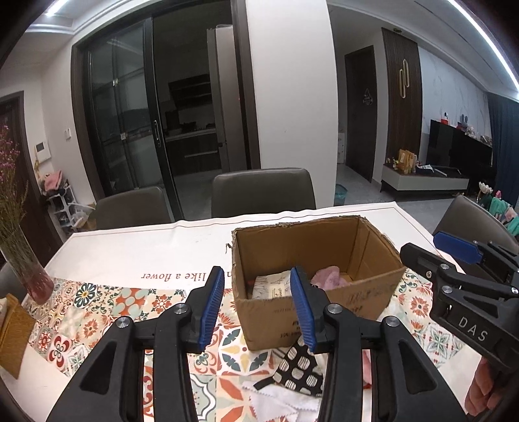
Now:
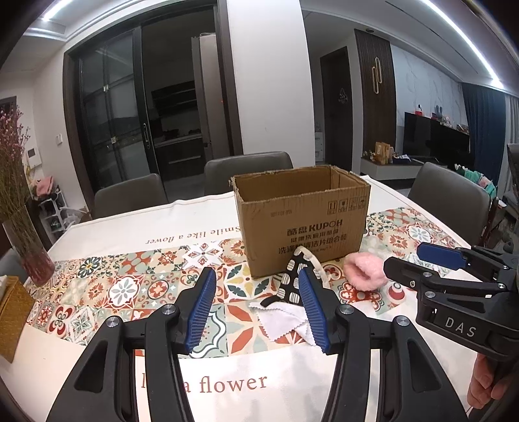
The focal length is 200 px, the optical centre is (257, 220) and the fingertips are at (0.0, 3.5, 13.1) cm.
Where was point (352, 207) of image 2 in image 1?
[378, 293]
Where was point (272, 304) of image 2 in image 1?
[266, 387]
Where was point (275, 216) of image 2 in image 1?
[279, 312]
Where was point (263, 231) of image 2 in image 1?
[263, 322]
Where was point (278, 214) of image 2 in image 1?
[283, 310]
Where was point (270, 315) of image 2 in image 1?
[262, 399]
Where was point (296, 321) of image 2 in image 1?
[288, 410]
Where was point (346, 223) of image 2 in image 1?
[368, 306]
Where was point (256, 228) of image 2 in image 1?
[254, 321]
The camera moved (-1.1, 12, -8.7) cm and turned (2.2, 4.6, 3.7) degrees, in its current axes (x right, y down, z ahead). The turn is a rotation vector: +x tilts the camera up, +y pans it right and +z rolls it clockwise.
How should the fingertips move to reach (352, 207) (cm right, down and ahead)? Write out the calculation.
In image 1: (378, 293)
Lens distortion: too large to triangulate
Estimated depth: about 31.7 cm
Right of the camera: about 16.4 cm
Down from the camera: about -2.3 cm
Offset = (right, down, depth) - fingertips = (16.4, -2.3, 31.7) - (0.0, 3.5, 13.1) = (16.4, -5.8, 18.6) cm
Between the fingers? no
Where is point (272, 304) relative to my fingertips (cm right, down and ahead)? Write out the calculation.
In image 1: (266, 387)
Lens distortion: too large to triangulate
Estimated depth: about 29.4 cm
Right of the camera: about 2.4 cm
Down from the camera: about 13.1 cm
Offset = (right, down, depth) - fingertips = (2.4, 13.1, 29.4) - (0.0, 3.5, 13.1) = (2.4, 9.6, 16.3) cm
Between the fingers? no
